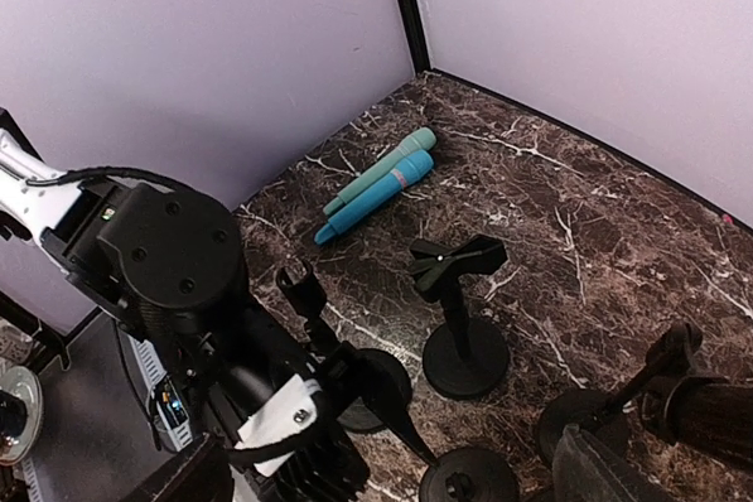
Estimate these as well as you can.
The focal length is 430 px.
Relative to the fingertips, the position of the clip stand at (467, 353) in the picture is higher.
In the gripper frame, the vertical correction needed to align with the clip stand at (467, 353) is 0.26 m down.
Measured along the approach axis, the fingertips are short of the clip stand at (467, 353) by 0.34 m.
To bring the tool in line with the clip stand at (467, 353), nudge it right.
